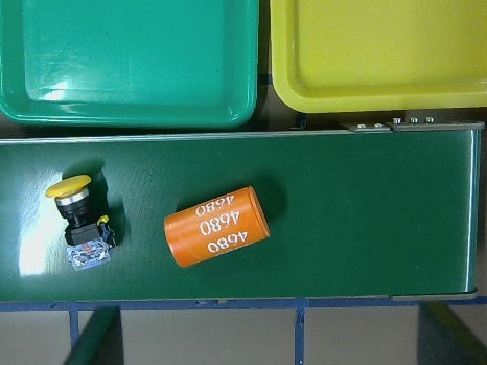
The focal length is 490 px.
Quick one: is the orange cylinder under 30 mm wide? True or false?
false
Can u tell how long the orange cylinder is
Give it in millimetres. Roughly is fine.
83 mm
